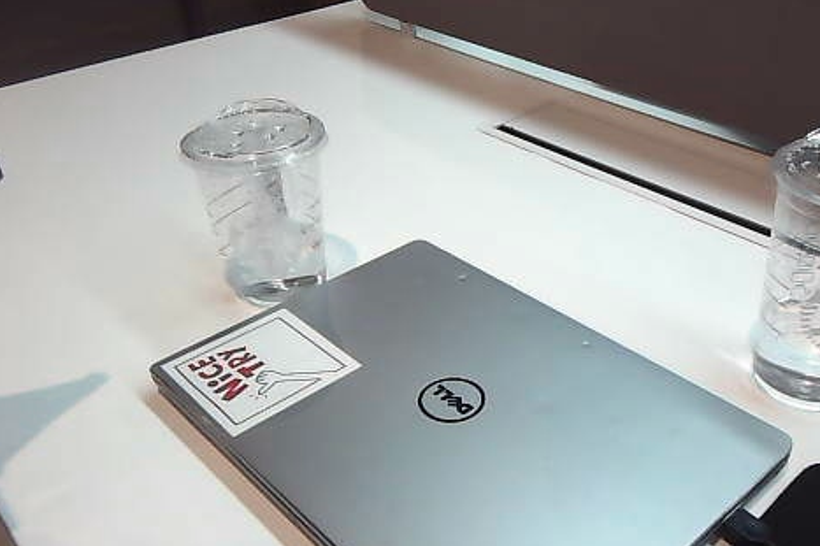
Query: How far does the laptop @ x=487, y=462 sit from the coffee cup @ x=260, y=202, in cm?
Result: roughly 23.8 centimeters
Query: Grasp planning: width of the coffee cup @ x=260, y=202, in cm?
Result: roughly 8.0 centimeters
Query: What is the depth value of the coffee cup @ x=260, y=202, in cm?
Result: roughly 53.0 centimeters
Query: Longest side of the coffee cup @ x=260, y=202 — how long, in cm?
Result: roughly 13.3 centimeters
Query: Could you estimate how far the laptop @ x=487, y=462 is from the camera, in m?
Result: roughly 0.435 meters
